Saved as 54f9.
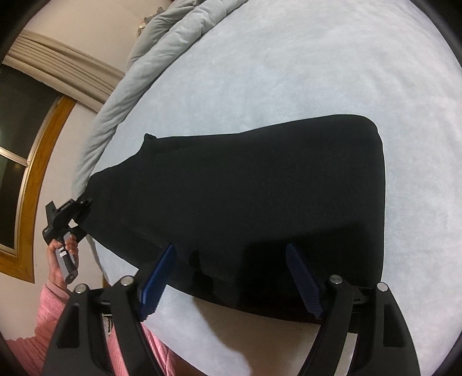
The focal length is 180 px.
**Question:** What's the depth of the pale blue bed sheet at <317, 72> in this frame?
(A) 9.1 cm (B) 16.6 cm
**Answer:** B

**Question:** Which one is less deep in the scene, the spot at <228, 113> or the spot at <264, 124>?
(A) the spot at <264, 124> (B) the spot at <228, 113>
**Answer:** A

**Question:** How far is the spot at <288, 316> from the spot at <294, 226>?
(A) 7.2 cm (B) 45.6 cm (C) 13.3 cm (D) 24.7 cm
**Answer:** A

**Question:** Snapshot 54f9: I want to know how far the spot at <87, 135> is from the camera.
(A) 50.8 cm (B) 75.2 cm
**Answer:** A

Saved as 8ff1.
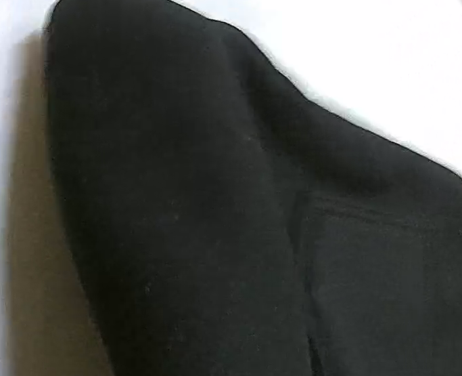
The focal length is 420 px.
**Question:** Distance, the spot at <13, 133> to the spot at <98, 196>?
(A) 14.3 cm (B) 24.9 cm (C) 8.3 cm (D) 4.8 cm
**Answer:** D

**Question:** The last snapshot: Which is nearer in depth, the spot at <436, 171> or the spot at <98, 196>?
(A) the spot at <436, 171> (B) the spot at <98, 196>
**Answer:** B

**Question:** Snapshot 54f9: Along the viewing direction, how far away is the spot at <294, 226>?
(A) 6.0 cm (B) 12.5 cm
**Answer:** B

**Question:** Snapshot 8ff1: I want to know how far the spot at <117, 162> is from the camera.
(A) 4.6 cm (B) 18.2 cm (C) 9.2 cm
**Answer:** C

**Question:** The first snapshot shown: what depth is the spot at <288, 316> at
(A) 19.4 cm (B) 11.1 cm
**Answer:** B

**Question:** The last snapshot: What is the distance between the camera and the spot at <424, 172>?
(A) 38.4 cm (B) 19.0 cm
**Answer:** B

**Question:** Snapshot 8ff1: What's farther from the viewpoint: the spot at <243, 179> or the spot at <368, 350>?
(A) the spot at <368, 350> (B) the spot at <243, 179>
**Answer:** A

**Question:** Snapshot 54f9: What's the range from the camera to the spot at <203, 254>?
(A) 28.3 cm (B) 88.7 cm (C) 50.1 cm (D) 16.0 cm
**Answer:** D

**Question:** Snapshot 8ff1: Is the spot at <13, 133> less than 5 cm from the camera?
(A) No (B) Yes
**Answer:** A

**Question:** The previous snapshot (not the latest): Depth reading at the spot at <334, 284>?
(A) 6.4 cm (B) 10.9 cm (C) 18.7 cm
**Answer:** A

